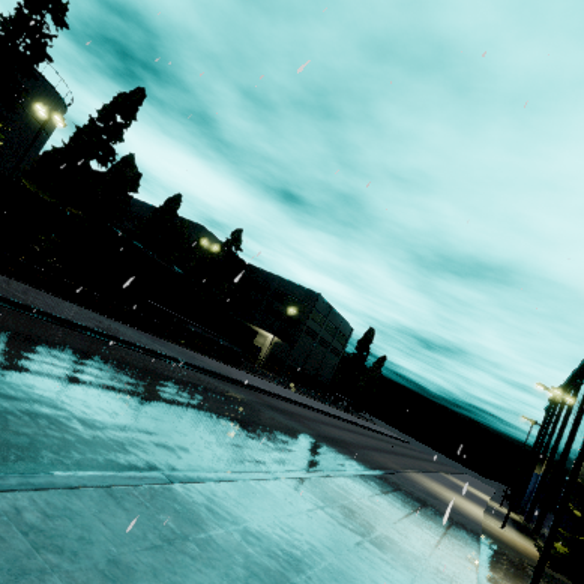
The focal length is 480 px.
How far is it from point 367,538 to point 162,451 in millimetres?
5433

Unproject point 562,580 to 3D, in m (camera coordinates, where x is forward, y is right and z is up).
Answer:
(25.98, 12.77, -13.68)

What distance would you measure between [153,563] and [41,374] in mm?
7248

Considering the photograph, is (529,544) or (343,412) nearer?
(529,544)

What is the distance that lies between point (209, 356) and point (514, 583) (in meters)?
29.6

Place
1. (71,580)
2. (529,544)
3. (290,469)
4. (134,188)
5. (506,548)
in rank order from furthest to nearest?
(134,188)
(529,544)
(506,548)
(290,469)
(71,580)

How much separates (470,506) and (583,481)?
11825 millimetres

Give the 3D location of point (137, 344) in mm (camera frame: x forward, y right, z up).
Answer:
(24151, -7973, -2610)

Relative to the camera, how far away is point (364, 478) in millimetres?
21969

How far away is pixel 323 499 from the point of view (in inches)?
549

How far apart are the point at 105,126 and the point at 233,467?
34.2 meters

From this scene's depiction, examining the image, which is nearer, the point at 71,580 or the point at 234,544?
the point at 71,580

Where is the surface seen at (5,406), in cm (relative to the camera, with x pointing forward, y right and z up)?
(846, -521, -204)

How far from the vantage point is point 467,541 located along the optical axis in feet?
67.7

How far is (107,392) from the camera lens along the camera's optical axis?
13237mm

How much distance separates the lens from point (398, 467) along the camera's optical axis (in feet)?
129

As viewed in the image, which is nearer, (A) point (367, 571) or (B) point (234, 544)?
(B) point (234, 544)

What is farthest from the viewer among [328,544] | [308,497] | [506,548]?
[506,548]

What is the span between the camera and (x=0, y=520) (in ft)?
16.3

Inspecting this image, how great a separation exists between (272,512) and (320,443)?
18.1 metres

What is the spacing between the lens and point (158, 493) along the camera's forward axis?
791cm

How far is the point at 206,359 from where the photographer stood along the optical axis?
38.0m

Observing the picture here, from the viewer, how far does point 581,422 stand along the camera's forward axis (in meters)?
43.8
